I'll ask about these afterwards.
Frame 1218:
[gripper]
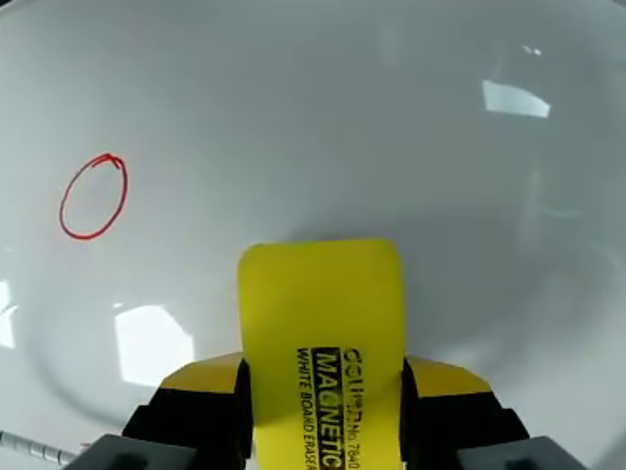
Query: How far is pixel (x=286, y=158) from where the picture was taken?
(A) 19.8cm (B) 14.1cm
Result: (B) 14.1cm
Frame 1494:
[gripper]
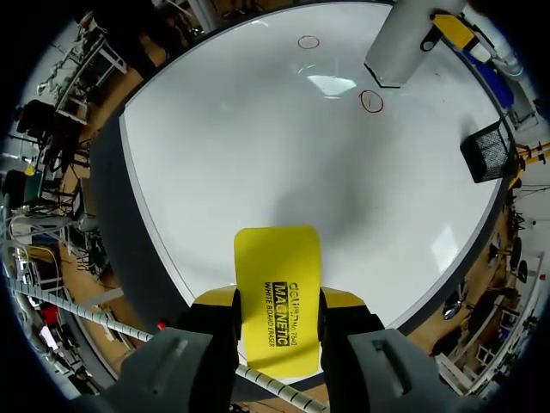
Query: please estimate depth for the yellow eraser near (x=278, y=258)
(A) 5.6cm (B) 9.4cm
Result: (B) 9.4cm
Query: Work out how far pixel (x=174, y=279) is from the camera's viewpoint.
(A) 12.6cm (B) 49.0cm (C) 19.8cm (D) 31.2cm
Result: (C) 19.8cm
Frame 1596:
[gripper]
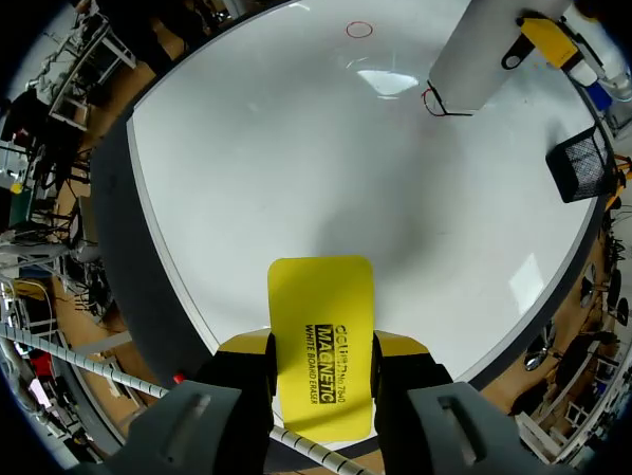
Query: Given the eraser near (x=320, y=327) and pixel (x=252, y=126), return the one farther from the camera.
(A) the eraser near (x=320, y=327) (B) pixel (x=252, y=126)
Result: (B) pixel (x=252, y=126)
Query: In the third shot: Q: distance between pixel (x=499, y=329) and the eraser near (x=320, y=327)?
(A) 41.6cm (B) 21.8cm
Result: (B) 21.8cm
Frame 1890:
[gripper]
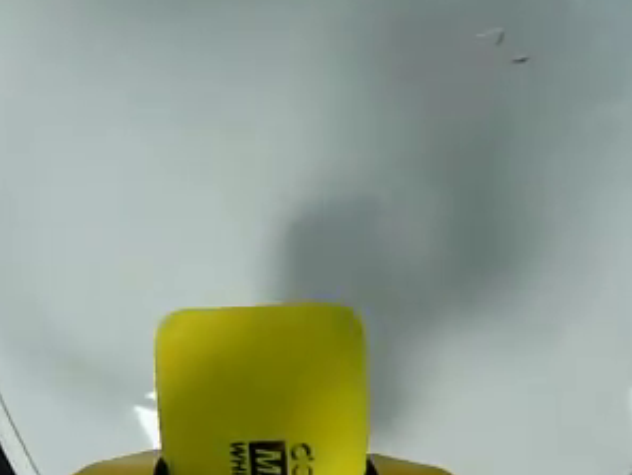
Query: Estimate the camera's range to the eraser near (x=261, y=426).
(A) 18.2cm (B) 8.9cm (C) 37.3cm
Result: (B) 8.9cm
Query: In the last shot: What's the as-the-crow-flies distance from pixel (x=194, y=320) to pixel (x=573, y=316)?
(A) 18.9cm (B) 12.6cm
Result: (A) 18.9cm
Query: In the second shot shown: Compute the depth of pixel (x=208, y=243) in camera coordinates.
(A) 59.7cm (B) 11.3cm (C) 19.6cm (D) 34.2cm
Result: (C) 19.6cm
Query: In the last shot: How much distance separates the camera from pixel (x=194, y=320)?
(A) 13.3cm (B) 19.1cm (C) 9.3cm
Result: (C) 9.3cm
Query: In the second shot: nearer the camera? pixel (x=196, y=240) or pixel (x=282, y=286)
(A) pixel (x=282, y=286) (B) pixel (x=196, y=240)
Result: (A) pixel (x=282, y=286)
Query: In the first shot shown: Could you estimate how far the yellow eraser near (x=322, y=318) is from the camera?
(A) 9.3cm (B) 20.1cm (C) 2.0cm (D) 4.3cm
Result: (A) 9.3cm
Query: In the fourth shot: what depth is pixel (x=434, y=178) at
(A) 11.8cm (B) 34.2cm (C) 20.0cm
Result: (C) 20.0cm
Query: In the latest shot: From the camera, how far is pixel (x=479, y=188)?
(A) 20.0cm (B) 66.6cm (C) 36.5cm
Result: (A) 20.0cm
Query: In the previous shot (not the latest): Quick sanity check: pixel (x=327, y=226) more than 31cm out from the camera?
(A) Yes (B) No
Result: (B) No
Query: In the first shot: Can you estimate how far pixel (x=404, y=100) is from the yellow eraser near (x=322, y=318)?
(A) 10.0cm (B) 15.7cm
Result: (A) 10.0cm
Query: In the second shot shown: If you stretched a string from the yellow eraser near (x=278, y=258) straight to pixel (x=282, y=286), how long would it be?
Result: 1.5cm.
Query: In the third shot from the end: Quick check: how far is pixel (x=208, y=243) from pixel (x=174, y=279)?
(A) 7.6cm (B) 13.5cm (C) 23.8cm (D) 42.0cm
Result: (A) 7.6cm
